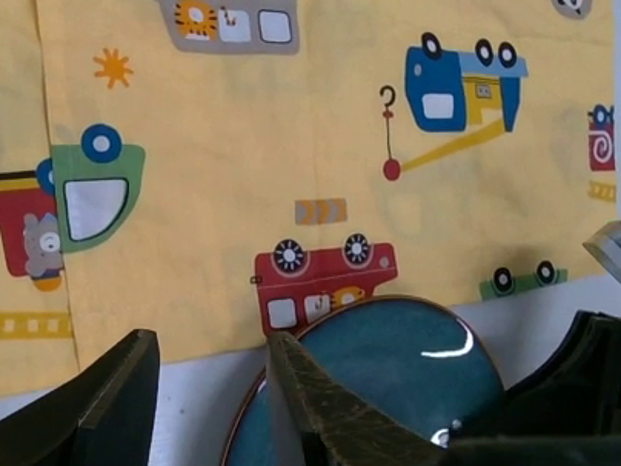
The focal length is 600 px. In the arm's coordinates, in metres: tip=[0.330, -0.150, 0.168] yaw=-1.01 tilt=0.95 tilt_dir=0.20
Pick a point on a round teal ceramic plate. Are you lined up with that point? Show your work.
Round teal ceramic plate: pixel (403, 352)
Where the gripper would land if it went straight down: (77, 303)
Gap right in the picture ~ 0.191 m
Gap up in the picture ~ -0.038 m
Picture right, in the arm's axes = (cos(yaw), sin(yaw)) = (cos(-1.01), sin(-1.01)) = (0.532, -0.847)
Picture up, in the arm's axes = (-sin(yaw), cos(yaw)) = (0.847, 0.532)
Move = gap right * picture right + gap up * picture up = 0.191 * (0.532, -0.847) + (-0.038) * (0.847, 0.532) = (0.069, -0.182) m
Goal = tip + move = (0.330, -0.150) + (0.069, -0.182) = (0.399, -0.332) m
Length of the move = sqrt(0.069**2 + (-0.182)**2) = 0.195 m
Lined up (within 0.02 m)? 0.195 >= 0.02, so no
